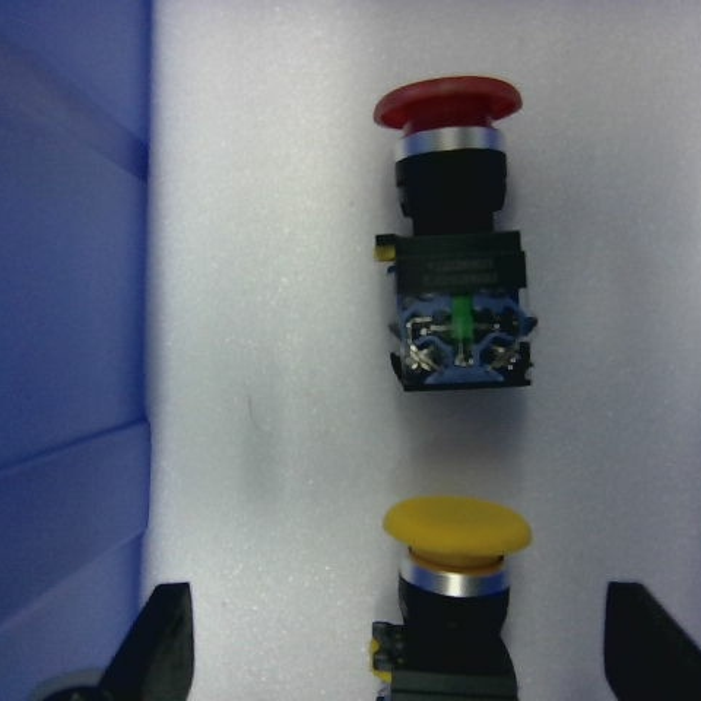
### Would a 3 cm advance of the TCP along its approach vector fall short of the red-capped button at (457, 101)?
no

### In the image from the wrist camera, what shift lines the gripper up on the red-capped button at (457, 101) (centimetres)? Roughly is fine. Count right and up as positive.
(+1, +12)

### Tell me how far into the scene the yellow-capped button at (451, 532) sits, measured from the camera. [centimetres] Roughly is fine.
18

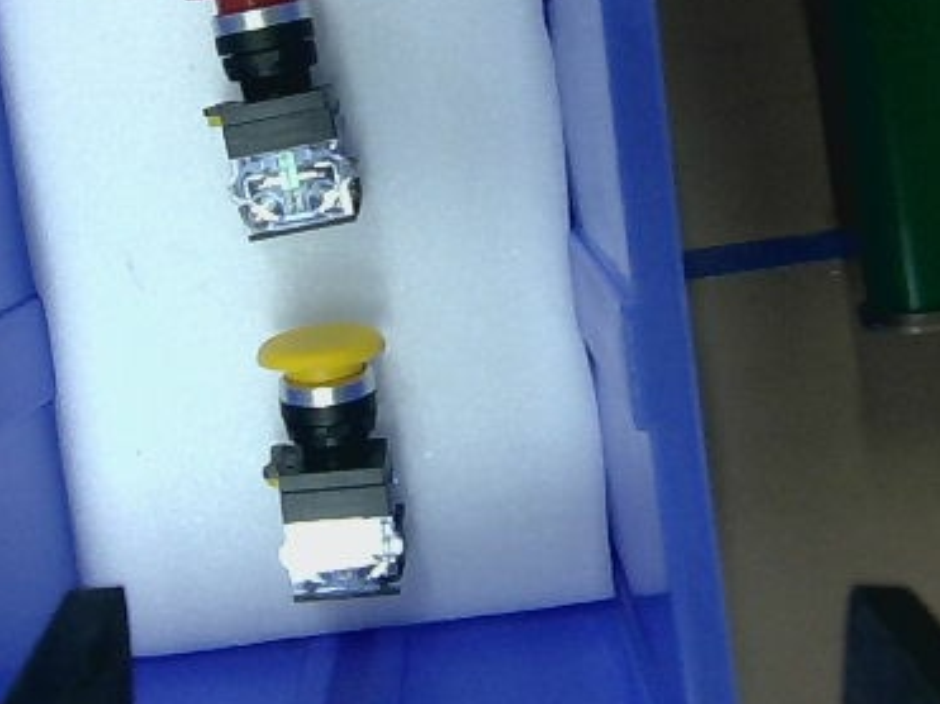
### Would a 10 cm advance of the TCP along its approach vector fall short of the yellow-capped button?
yes

